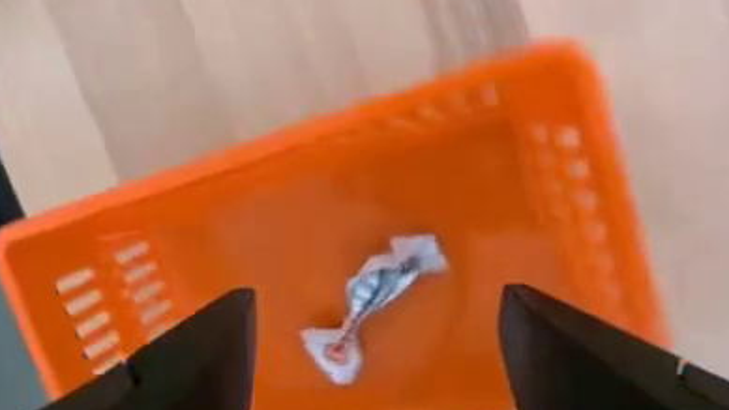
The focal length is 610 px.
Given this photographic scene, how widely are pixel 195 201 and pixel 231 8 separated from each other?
62mm

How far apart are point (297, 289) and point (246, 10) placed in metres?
0.090

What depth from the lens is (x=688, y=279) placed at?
0.575ft

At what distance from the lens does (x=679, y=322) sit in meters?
0.178

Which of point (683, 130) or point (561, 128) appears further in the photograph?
point (683, 130)

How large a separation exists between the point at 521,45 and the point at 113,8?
0.423 feet

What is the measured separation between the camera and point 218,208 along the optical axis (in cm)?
19.9

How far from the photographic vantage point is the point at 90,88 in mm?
201

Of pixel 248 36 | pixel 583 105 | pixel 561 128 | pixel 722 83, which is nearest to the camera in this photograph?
pixel 583 105

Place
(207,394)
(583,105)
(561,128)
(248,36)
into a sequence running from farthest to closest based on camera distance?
(248,36)
(561,128)
(583,105)
(207,394)

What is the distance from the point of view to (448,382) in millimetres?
195

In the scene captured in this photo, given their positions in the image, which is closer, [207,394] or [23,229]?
[207,394]

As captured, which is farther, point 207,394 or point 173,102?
point 173,102

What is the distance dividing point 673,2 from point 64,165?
7.70 inches

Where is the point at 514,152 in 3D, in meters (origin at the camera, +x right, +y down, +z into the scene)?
(0.042, -0.015, 0.177)

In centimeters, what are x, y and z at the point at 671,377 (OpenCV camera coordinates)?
(3.5, 2.0, 7.3)

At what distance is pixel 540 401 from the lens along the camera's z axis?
9.2 centimetres

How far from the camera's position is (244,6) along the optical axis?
0.185 m

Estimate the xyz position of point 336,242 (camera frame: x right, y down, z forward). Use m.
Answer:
(-0.009, 0.012, 0.193)

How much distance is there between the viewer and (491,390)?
19.3cm

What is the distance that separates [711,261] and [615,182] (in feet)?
0.233

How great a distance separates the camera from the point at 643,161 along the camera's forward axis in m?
0.172

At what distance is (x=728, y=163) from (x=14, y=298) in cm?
19.2
